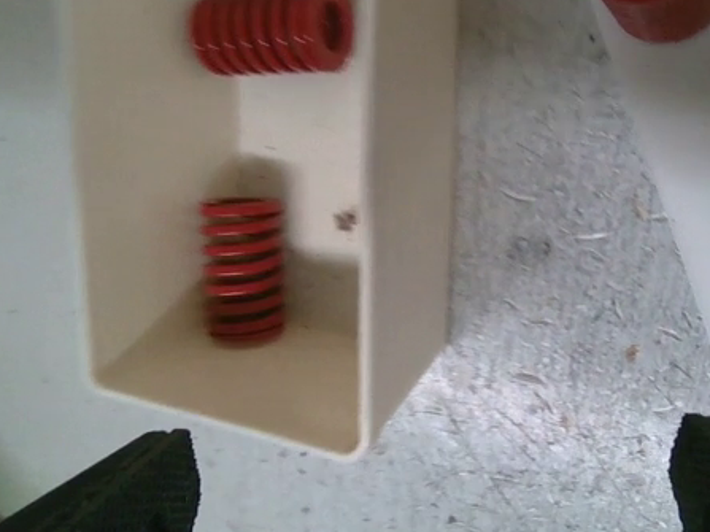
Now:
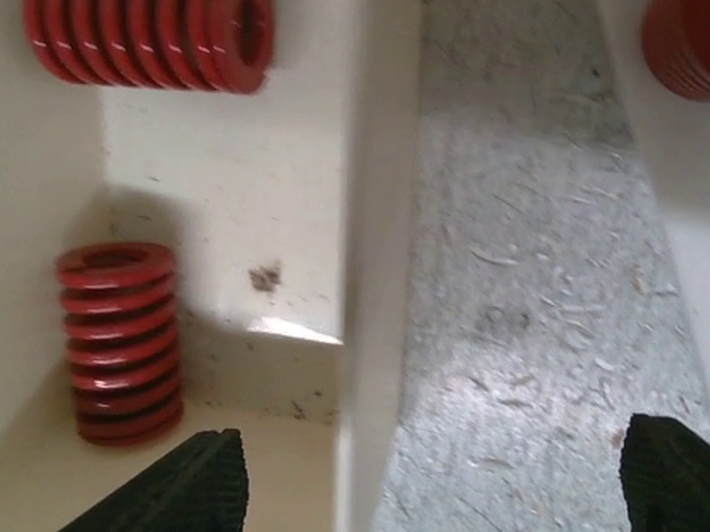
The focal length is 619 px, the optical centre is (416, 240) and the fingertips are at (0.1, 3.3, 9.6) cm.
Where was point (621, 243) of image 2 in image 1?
[622, 177]
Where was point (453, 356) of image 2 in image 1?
[491, 282]
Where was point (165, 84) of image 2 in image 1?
[277, 69]
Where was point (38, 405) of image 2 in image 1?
[184, 308]
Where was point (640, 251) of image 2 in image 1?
[638, 183]
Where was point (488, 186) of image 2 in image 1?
[513, 137]
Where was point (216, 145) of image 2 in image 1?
[313, 118]
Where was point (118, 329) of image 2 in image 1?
[235, 249]
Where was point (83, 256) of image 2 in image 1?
[218, 200]
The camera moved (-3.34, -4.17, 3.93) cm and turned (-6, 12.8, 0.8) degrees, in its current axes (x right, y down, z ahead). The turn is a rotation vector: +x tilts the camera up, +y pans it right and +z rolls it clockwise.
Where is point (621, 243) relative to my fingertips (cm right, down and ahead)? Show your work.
Same point in image 1: (622, 177)
Lens distortion: small
Without the rotation = (622, 177) rotated by (6, -12.8, -0.8) degrees = (477, 113)
Disparity in x = 477 - 621 = -144 px
Pixels from centre = 477 - 416 = 61 px
Depth = (focal length * move right - pixels from centre * move ahead) / disparity = (619 * (-3.34) - 61 * 3.93) / (-144) = (-2067.46 - 239.73) / (-144) = -2307.19 / (-144) = 16.0 cm
Right of the camera = (x - centre x) * depth / focal length = (621 - 416) * 16.0 / 619 = 5.3 cm
Down from the camera = (y - centre y) * depth / focal length = (243 - 240) * 16.0 / 619 = 0.1 cm
Offset = (right, down, depth) - fingertips = (5.3, 0.1, 16.0) - (0.1, 3.3, 9.6) = (5.2, -3.2, 6.4) cm
Between the fingers? no
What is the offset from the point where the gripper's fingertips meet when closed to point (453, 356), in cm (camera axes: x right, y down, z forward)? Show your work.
Same point in image 1: (491, 282)
Lens distortion: small
Without the rotation = (491, 282) rotated by (6, -12.8, -0.8) degrees = (352, 217)
Disparity in y = 217 - 356 = -139 px
Pixels from centre = 217 - 240 = -23 px
Depth = (focal length * move down - pixels from centre * move ahead) / disparity = (619 * (-4.17) - (-23) * 3.93) / (-139) = (-2581.23 - (-90.39)) / (-139) = -2490.84 / (-139) = 17.9 cm
Right of the camera = (x - centre x) * depth / focal length = (453 - 416) * 17.9 / 619 = 1.1 cm
Down from the camera = (y - centre y) * depth / focal length = (356 - 240) * 17.9 / 619 = 3.4 cm
Offset = (right, down, depth) - fingertips = (1.1, 3.4, 17.9) - (0.1, 3.3, 9.6) = (1.0, 0.1, 8.3) cm
Between the fingers? no
